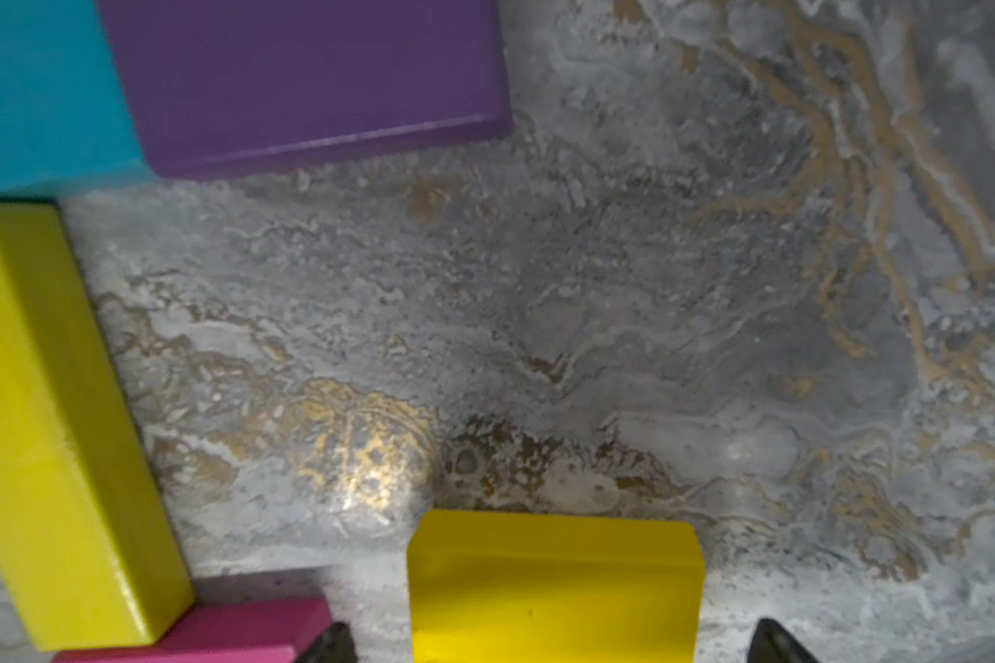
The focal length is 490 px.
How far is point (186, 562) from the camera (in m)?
0.121
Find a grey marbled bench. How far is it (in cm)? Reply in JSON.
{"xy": [860, 288], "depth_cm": 9.7}
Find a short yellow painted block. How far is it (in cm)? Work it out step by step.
Location: (552, 596)
Opposite edges: (408, 590), (701, 605)
Span in pixels = √((701 − 408)² + (605 − 590)²) = 293 px
Physical span ≈ 6.1 cm
Distance from the camera = focal length × physical span ÷ span in pixels = 490 × 6.1 ÷ 293 = 10.2 cm
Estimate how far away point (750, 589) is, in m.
0.116
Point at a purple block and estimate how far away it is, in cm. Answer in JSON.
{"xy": [304, 55], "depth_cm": 7.7}
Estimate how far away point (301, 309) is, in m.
0.103
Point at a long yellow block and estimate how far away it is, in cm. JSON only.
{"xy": [27, 415], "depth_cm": 9.6}
